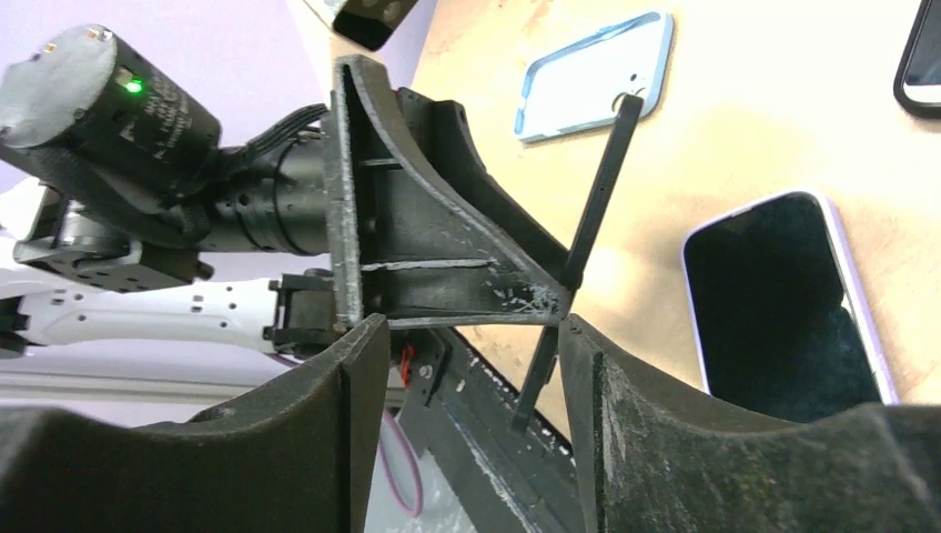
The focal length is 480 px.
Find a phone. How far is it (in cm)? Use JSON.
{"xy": [792, 361], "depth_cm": 21.4}
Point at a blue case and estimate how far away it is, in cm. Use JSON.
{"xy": [573, 83], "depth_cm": 39.2}
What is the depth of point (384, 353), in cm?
13.9
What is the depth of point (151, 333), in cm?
42.3
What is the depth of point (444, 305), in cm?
18.9
